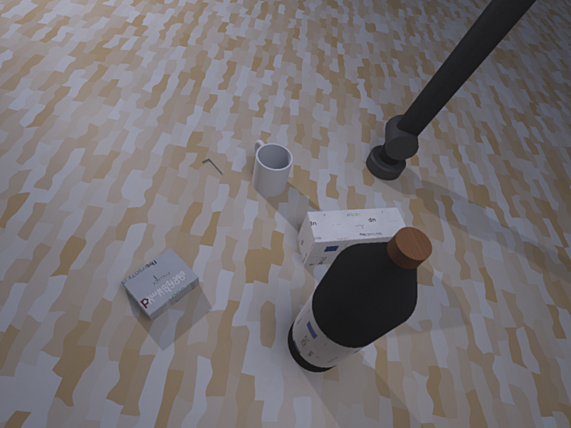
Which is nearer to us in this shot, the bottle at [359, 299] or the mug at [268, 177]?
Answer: I'd say the bottle.
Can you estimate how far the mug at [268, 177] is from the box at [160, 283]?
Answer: Approximately 0.259 metres.
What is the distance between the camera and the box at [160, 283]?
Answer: 0.489 metres from the camera.
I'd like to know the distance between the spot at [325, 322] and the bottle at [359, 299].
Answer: About 0.072 metres, straight-line.
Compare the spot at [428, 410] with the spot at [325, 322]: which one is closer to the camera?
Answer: The spot at [325, 322] is the nearer one.
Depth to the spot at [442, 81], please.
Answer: The depth is 0.557 metres.
